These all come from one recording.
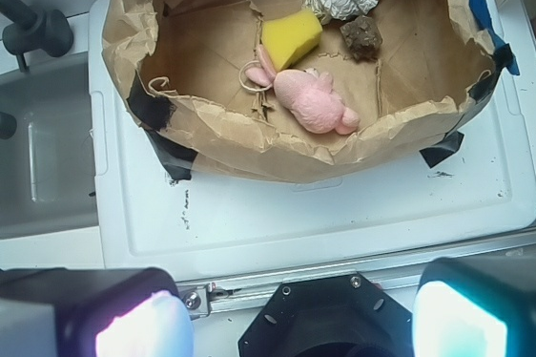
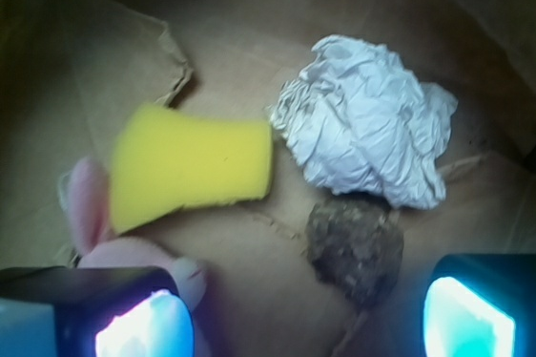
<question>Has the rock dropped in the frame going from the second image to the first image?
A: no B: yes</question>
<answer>A</answer>
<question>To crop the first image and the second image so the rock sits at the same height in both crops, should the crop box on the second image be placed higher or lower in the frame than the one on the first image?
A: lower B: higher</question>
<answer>A</answer>
